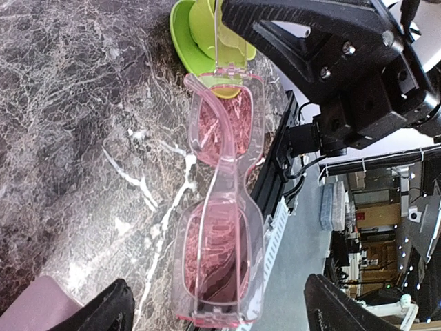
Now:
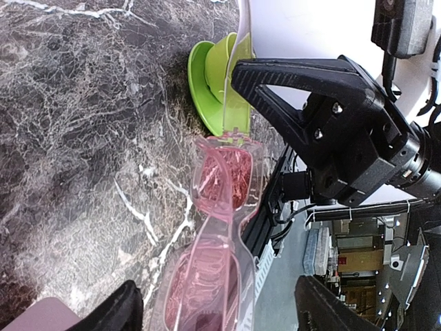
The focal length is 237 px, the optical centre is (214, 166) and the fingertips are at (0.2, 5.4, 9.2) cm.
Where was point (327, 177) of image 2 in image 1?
[333, 119]
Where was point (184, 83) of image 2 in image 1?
[168, 42]
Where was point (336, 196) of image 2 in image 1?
[343, 138]
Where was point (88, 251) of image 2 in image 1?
[82, 224]
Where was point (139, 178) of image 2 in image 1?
[129, 143]
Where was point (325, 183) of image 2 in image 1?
[331, 125]
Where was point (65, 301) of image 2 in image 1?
[63, 280]
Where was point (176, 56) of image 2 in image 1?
[157, 18]
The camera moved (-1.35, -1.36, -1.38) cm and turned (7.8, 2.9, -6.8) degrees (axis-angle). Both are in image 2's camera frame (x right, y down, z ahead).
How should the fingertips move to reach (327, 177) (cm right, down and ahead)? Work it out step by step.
Match in image 1: (333, 119)
Lens distortion: too large to triangulate
Estimated depth ≈ 13.5 cm
Right of the camera ≈ 7.0 cm
Down from the camera ≈ 0.7 cm
From the fingertips = (right, down, depth) - fingertips = (7.0, 0.7, 13.5) - (0.2, 5.4, 9.2) = (6.8, -4.7, 4.3) cm
Between the fingers? no
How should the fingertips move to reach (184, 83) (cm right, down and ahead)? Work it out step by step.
Match in image 1: (168, 42)
Lens distortion: too large to triangulate
Estimated depth ≈ 27.5 cm
Right of the camera ≈ -3.7 cm
Down from the camera ≈ -10.1 cm
From the fingertips = (right, down, depth) - fingertips = (-3.7, -10.1, 27.5) - (0.2, 5.4, 9.2) = (-3.9, -15.5, 18.3) cm
Between the fingers? no
